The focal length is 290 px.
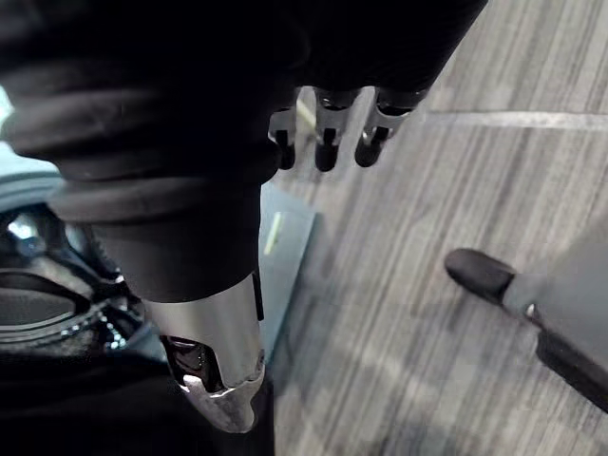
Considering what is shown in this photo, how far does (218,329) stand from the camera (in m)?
0.063

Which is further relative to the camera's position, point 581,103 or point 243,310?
point 581,103

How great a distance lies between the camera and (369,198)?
65.8cm

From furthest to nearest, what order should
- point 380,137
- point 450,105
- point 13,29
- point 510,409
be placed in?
point 450,105 → point 510,409 → point 380,137 → point 13,29

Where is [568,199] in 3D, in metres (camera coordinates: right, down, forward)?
(0.432, -0.061, 0.454)

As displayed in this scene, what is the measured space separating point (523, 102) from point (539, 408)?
0.516 m

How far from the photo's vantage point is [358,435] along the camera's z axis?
559 mm

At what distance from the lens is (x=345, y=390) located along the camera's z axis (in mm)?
594

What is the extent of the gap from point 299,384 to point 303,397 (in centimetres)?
2.8

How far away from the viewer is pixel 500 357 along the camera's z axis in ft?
1.517

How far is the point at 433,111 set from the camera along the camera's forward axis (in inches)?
24.11

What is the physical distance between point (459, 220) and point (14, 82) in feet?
1.994

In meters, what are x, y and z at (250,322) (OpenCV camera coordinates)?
(-0.012, 0.020, 0.069)

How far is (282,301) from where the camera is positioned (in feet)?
2.197

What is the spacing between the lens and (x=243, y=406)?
0.261 feet

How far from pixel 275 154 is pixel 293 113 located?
8.1cm

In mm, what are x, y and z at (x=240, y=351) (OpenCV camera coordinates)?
(-14, 27, 69)

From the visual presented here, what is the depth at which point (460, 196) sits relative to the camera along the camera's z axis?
54.8cm

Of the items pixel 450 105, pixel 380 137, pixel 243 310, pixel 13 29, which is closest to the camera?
pixel 13 29

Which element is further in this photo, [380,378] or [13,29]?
[380,378]

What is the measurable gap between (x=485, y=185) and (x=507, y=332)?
25.8cm

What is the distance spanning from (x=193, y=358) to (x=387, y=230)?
592mm
